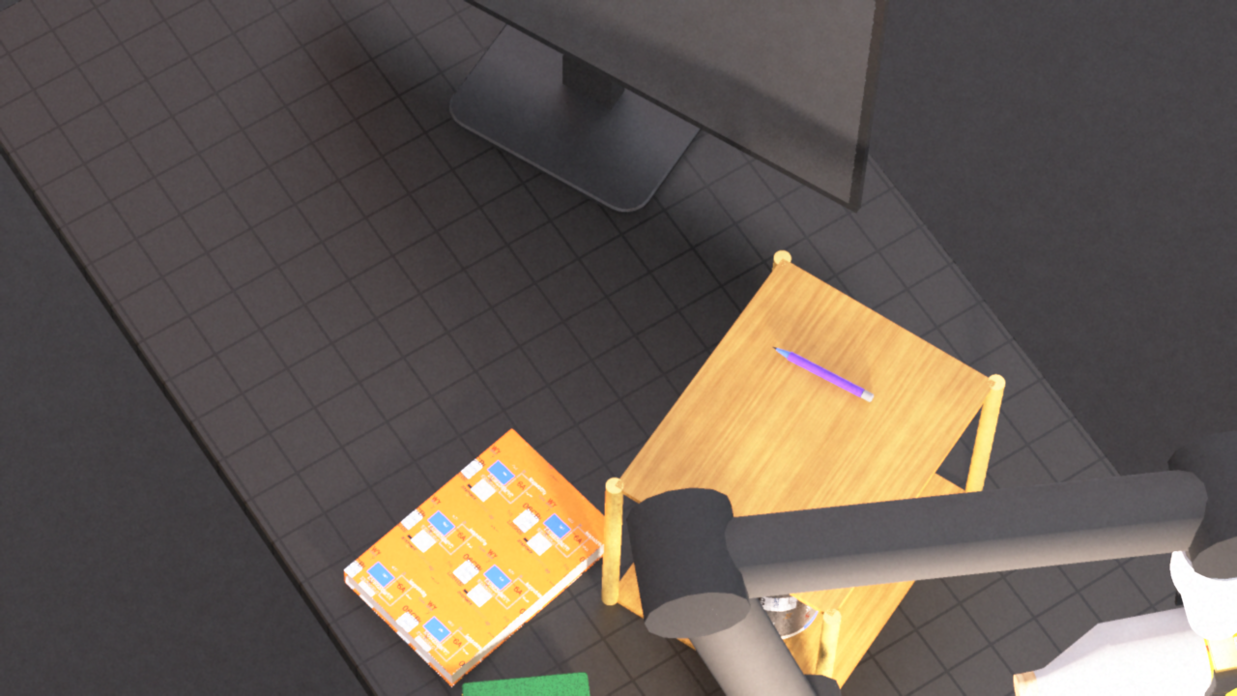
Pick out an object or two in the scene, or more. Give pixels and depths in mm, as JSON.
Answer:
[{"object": "book", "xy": [479, 557], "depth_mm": 4000}]

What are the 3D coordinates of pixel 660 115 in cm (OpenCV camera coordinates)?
(4.0, -22.3, 423.8)

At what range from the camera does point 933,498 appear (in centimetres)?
341.7

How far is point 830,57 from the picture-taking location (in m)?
3.91

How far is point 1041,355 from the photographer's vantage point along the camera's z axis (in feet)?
17.01

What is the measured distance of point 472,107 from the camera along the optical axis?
4.24 m

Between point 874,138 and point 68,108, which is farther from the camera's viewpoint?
point 874,138

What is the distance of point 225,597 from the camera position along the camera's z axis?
502.1 centimetres

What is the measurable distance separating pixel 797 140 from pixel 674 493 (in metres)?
0.76

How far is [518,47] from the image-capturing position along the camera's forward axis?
4.27 metres

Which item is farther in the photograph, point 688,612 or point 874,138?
point 874,138

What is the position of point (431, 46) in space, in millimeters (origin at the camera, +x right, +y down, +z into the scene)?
(-181, -292, 4280)

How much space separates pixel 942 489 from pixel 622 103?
19.74 inches

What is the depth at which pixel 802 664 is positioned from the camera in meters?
3.98

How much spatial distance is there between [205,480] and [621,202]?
1057mm

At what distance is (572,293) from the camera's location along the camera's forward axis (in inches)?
163.68

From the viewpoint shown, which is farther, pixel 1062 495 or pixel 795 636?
pixel 795 636

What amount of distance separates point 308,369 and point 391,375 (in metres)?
0.08
